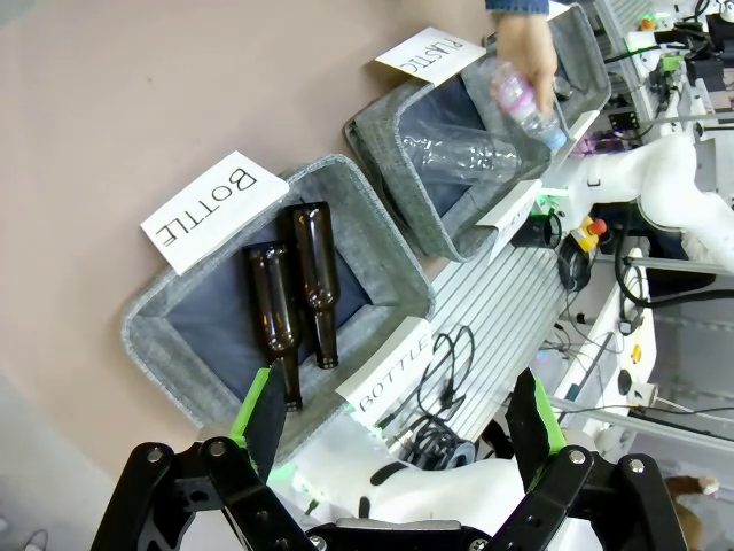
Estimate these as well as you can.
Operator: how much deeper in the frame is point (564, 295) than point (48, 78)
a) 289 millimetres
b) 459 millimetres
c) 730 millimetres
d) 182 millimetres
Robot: c) 730 millimetres
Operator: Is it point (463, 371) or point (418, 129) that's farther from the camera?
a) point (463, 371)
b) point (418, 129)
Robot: a) point (463, 371)
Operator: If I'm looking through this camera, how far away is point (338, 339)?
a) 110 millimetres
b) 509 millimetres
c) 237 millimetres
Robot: b) 509 millimetres
